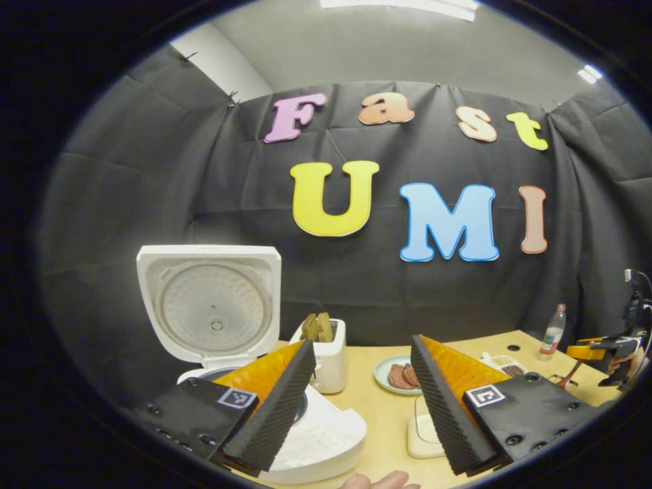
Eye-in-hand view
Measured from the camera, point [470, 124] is 673 mm away.
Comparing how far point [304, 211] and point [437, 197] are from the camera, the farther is point [304, 211].
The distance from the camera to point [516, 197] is 600 mm.
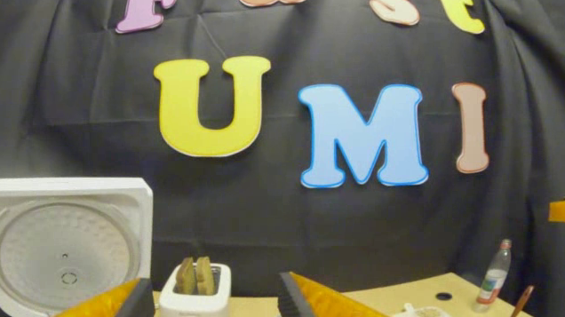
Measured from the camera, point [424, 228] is 778 mm away.
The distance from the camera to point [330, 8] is 830 mm.
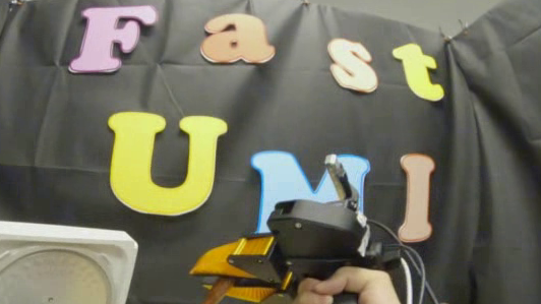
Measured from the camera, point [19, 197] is 728 mm away.
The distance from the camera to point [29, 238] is 276 mm.
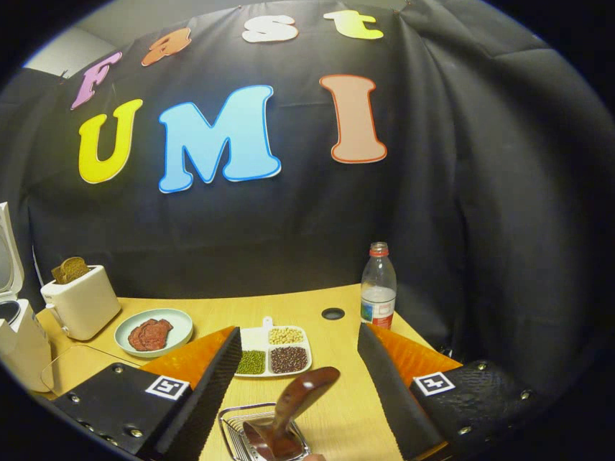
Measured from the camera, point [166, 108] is 499 mm away.
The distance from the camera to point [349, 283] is 643 mm.
